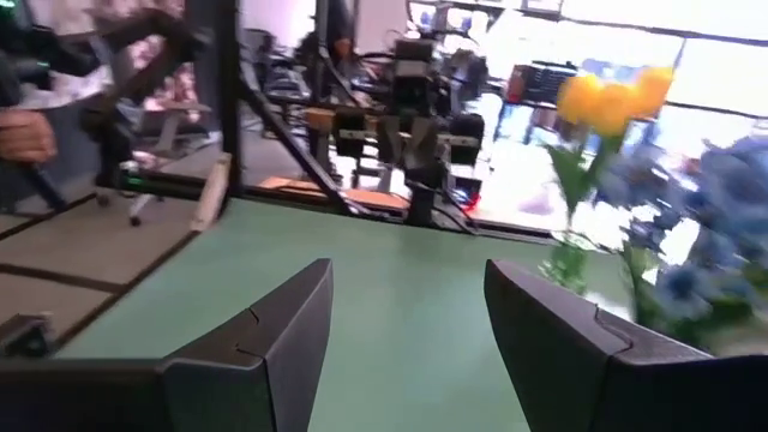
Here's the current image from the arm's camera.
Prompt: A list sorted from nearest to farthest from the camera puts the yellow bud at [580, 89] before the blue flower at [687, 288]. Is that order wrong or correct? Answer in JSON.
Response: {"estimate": "wrong"}

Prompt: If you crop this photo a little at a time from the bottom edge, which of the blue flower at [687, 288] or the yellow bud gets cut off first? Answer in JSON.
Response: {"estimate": "the blue flower"}

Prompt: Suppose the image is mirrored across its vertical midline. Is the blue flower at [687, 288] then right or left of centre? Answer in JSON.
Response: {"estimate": "left"}

